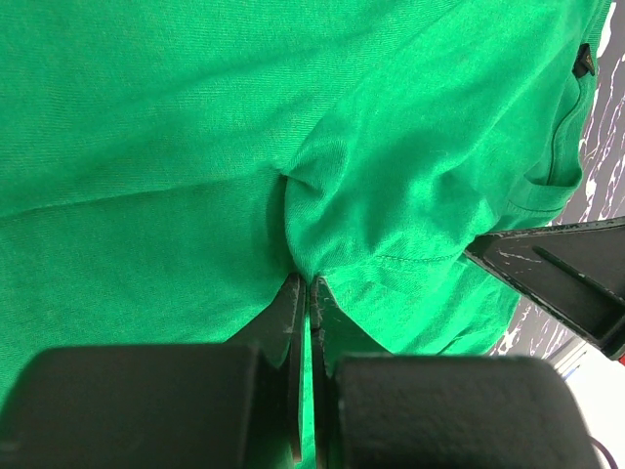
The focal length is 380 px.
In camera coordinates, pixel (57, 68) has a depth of 8.4 centimetres.
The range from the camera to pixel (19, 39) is 7.9 centimetres.
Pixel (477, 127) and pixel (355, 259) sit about 8.6 centimetres from each other.
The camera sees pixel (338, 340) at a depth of 8.4 centimetres.
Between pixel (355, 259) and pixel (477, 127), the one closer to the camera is pixel (355, 259).
